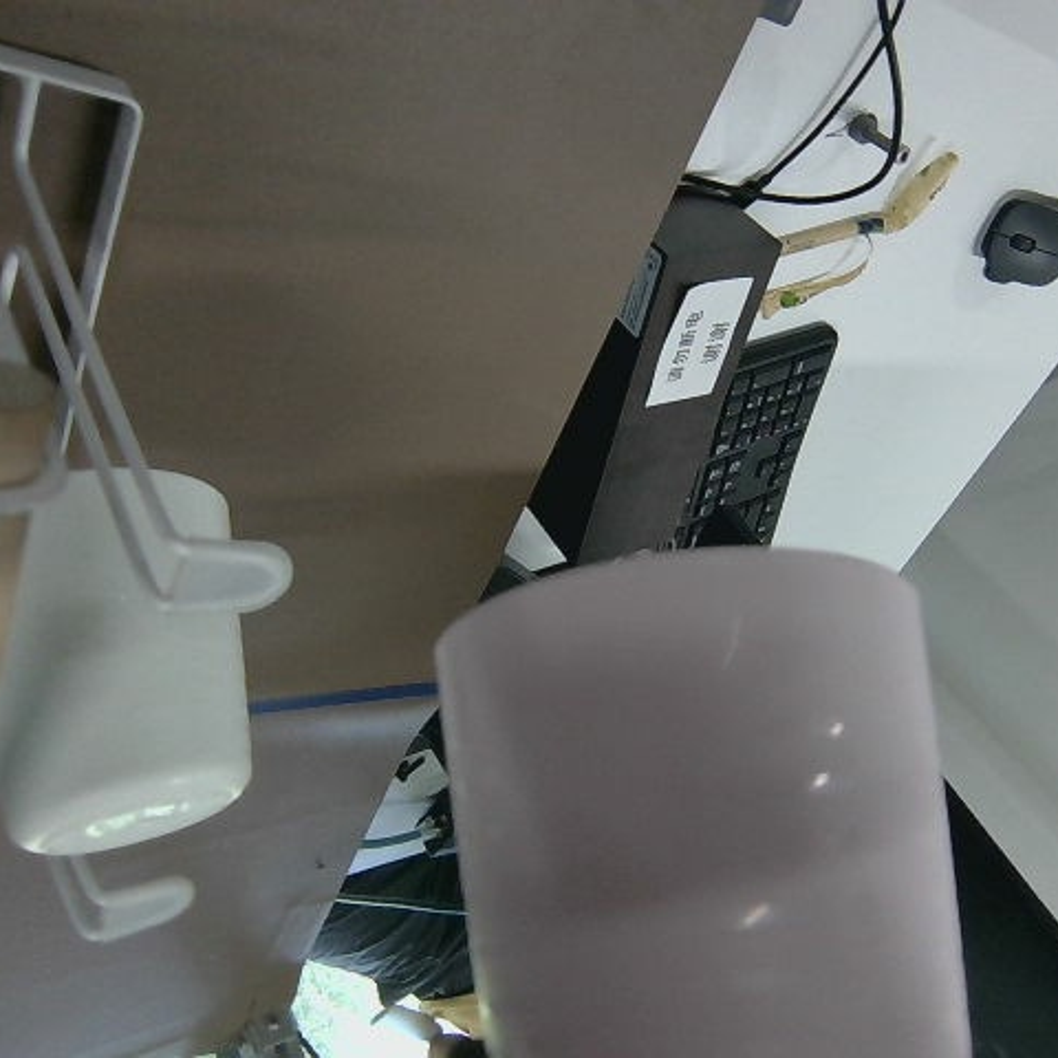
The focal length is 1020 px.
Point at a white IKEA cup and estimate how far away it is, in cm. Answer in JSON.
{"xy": [704, 843], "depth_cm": 11.2}
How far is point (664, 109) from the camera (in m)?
0.40
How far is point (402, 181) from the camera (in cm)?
35.7
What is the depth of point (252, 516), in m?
0.42
